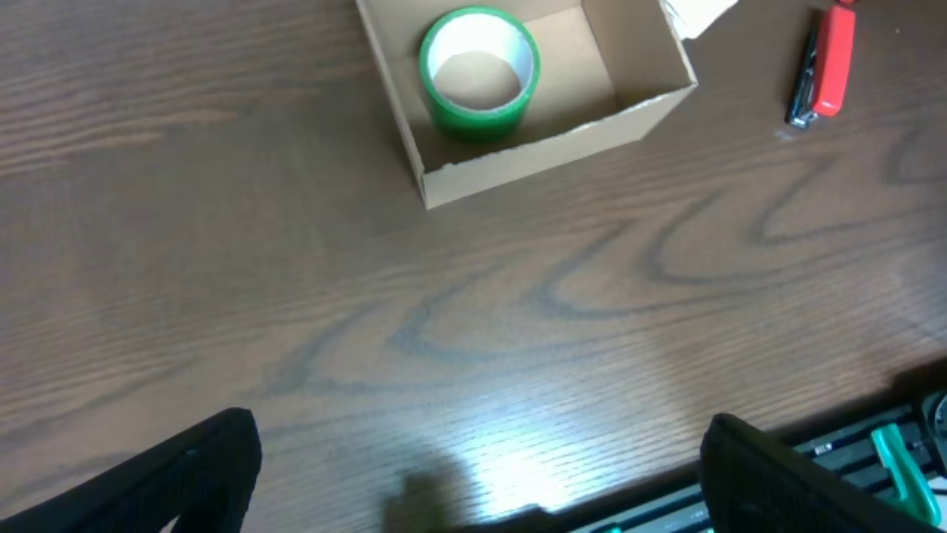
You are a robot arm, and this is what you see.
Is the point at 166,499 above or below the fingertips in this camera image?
below
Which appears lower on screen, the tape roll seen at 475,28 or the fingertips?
the fingertips
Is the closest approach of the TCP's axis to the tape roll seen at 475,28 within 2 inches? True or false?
false
